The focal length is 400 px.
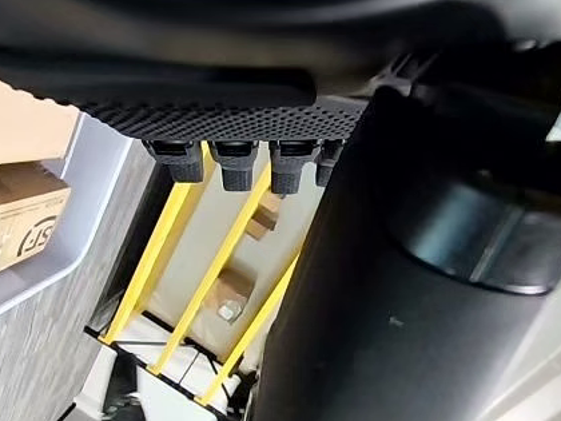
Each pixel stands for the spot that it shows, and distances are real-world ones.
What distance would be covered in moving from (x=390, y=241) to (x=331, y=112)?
0.032 metres

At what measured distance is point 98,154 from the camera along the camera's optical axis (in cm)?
66.1

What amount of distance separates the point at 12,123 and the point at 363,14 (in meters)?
0.600

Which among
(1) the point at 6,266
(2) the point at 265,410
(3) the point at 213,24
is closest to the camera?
(3) the point at 213,24

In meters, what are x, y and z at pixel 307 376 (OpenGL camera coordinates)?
(0.004, -0.028, -0.069)

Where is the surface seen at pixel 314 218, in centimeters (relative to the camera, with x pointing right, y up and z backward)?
(0.5, -0.1, -6.7)

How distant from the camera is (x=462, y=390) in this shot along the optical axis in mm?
61

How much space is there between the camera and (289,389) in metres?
0.075

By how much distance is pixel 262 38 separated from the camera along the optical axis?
48 millimetres

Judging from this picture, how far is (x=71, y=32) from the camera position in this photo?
0.049 m

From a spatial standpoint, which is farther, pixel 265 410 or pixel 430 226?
pixel 265 410

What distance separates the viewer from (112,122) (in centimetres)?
9.4

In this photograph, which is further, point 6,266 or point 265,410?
point 6,266

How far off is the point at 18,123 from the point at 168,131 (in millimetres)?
539

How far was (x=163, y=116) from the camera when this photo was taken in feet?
0.282

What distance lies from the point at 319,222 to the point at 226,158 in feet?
0.295

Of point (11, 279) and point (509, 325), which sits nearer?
point (509, 325)

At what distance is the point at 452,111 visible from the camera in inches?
1.96

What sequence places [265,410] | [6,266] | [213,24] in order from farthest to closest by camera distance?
[6,266] → [265,410] → [213,24]

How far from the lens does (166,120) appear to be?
0.091m

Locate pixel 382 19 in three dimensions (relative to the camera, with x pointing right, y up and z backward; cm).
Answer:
(1.1, 2.0, -4.5)

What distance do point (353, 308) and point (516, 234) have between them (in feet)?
0.076
